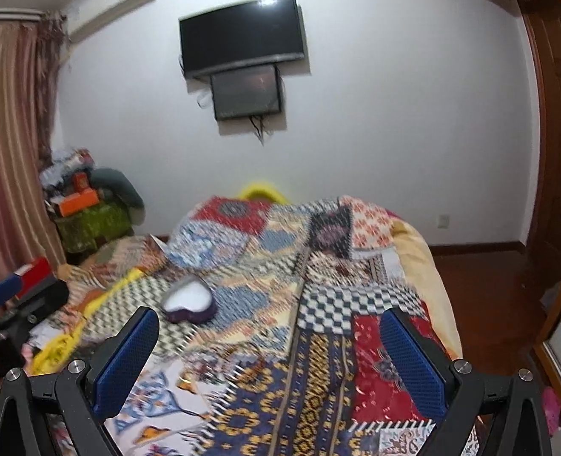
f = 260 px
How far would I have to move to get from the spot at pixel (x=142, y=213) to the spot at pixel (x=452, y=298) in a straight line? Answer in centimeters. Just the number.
217.1
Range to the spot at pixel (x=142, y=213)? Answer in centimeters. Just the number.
179.2
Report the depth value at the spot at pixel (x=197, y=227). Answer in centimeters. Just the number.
77.9
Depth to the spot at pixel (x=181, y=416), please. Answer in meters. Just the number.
0.207
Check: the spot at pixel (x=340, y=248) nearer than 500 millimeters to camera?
No.
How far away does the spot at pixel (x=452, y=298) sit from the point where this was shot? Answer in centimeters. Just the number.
124.8
